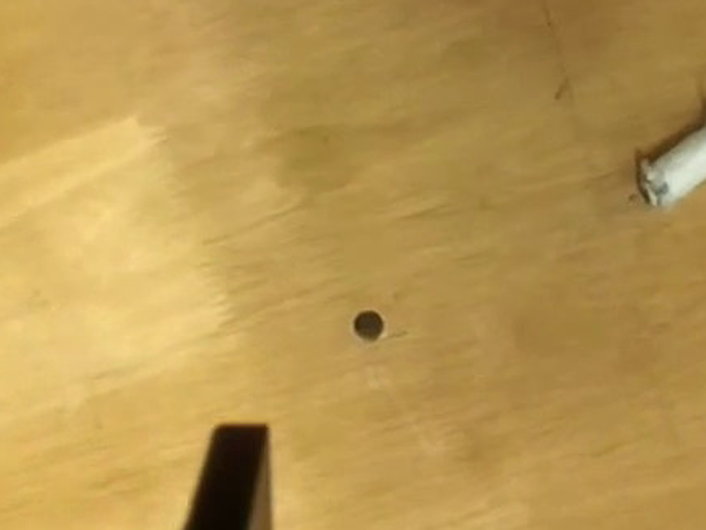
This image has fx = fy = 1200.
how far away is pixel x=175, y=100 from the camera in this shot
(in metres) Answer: Pixel x=175, y=100 sits about 0.362 metres away.
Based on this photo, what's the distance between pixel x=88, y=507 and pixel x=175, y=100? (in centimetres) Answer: Just about 13.4 centimetres.
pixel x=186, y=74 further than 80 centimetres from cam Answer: no
